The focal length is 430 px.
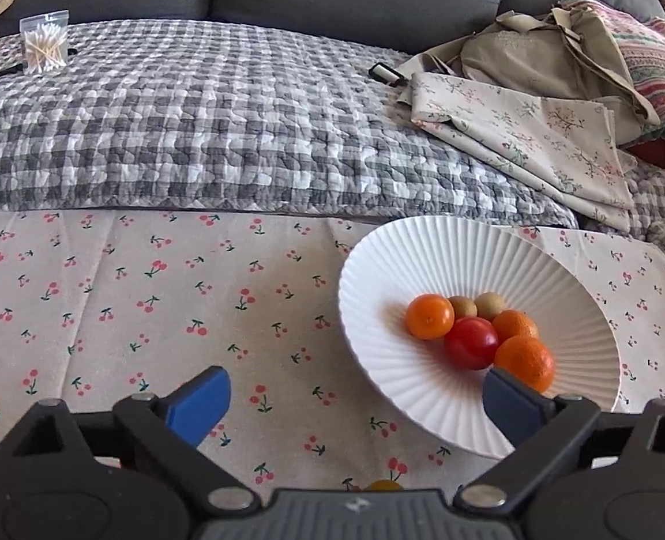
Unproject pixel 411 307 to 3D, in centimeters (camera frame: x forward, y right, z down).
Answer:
(28.0, 5.2, 2.5)

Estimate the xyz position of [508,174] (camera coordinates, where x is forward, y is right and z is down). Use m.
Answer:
(0.437, 0.192, -0.106)

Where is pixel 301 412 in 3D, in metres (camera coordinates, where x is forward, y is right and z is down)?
(0.247, -0.019, 0.085)

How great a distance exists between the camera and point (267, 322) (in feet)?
0.96

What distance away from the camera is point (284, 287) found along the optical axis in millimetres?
319

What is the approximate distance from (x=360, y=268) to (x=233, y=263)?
0.10 metres

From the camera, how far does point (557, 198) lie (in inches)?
17.19

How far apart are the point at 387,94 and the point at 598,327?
0.38m

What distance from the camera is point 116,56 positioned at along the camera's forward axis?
48.2 cm

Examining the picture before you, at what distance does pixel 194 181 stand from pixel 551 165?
1.362 ft

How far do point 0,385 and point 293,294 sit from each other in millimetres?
224

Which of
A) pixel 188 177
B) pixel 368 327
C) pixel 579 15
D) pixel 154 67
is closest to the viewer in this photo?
pixel 368 327

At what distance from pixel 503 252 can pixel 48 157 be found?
16.64 inches

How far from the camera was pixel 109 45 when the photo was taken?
0.54m

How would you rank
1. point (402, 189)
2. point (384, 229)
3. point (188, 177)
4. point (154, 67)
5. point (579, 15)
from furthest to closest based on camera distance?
point (579, 15) → point (154, 67) → point (402, 189) → point (188, 177) → point (384, 229)

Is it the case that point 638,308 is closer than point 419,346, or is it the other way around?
point 419,346

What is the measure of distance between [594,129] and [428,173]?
31.1 cm

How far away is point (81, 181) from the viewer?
336mm

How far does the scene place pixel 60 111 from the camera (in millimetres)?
344

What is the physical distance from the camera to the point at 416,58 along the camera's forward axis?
26.45 inches

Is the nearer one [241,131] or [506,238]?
[506,238]

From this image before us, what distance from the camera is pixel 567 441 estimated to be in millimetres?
70

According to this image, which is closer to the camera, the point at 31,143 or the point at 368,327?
the point at 368,327
